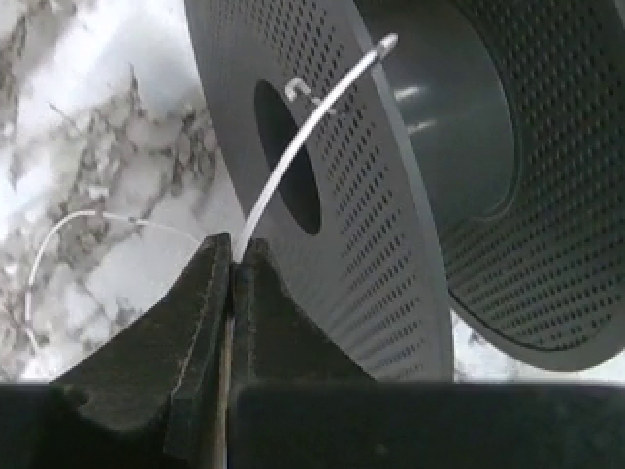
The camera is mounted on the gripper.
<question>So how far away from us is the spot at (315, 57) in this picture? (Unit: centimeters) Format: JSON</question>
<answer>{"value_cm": 18.3}</answer>
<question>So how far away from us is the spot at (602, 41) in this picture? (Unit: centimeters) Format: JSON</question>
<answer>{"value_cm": 17.2}</answer>
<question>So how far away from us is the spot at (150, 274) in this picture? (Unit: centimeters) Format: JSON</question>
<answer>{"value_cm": 34.2}</answer>
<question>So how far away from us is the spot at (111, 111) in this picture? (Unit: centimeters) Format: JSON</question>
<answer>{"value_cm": 33.6}</answer>
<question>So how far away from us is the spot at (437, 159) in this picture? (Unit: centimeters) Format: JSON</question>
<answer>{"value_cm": 20.3}</answer>
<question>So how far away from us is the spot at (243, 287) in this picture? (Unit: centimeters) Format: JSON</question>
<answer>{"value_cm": 11.4}</answer>
